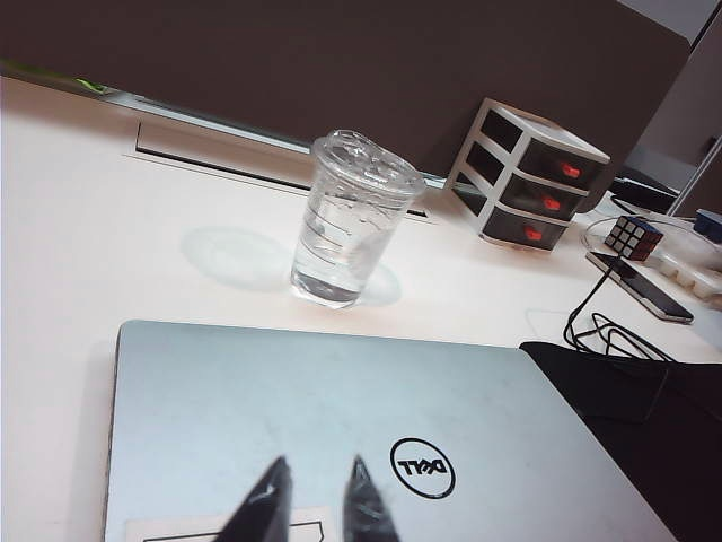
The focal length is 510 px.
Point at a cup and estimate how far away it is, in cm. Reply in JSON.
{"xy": [364, 189], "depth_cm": 36.6}
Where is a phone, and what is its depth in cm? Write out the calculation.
Position in the image: (625, 276)
Edge pixels: (594, 252), (683, 322)
Span in pixels = sqrt((683 - 594)**2 + (322 - 252)**2) = 113 px
Physical span ~ 16.4 cm
Distance from the camera = focal length * physical span / span in pixels = 510 * 16.4 / 113 = 74.0 cm
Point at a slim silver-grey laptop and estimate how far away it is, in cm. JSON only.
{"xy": [472, 446], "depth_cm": 32.0}
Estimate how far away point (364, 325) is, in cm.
42.7
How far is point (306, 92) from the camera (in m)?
0.68
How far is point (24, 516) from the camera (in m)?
0.21
